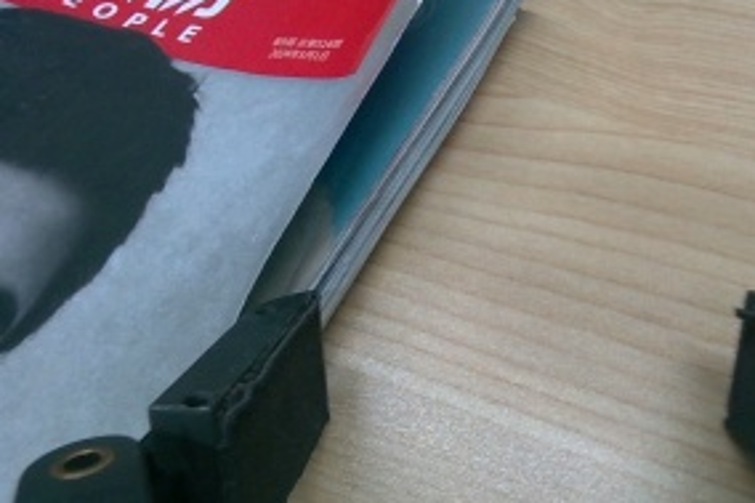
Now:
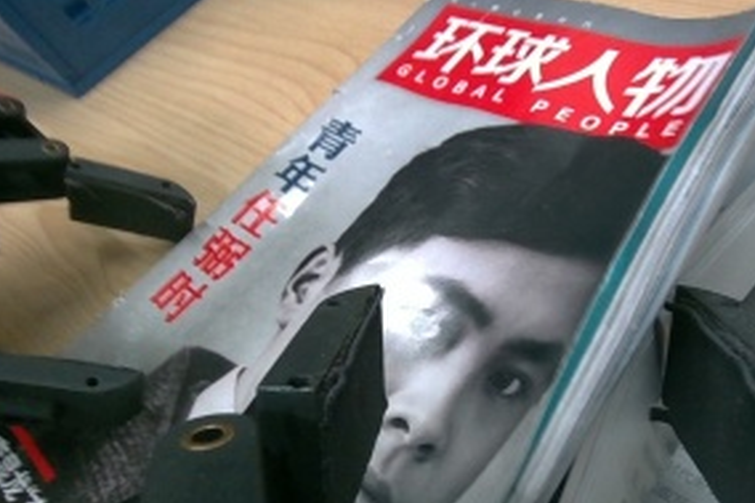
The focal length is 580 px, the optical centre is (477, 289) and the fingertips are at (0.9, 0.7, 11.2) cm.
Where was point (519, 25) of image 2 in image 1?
out of view
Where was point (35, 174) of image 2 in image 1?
out of view
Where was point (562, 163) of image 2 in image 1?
[57, 56]
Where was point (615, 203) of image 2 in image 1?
[114, 110]
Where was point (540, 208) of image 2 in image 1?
[16, 108]
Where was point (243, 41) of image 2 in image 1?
out of view
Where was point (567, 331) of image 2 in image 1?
[28, 274]
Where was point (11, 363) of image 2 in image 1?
out of view
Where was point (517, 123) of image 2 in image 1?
[12, 7]
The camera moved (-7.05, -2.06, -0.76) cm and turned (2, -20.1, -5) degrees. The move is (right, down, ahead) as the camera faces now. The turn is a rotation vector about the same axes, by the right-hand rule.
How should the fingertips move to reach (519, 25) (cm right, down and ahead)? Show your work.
In image 1: out of view, so can't triangulate
Depth by eye ~ 22.4 cm
Right of the camera = (x - centre x) * depth / focal length = (519 - 477) * 22.4 / 580 = 1.6 cm
Down from the camera = (y - centre y) * depth / focal length = (25 - 289) * 22.4 / 580 = -10.2 cm
Offset = (right, down, depth) - fingertips = (1.6, -10.2, 22.4) - (0.9, 0.7, 11.2) = (0.7, -10.9, 11.2) cm
Between the fingers? no
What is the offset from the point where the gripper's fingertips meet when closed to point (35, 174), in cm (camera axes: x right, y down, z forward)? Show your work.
In image 1: out of view, so can't triangulate
Depth by eye ~ 18.7 cm
Right of the camera ~ -14.4 cm
Down from the camera ~ -3.8 cm
Offset = (right, down, depth) - fingertips = (-14.4, -3.8, 18.7) - (0.9, 0.7, 11.2) = (-15.3, -4.5, 7.5) cm
Between the fingers? no
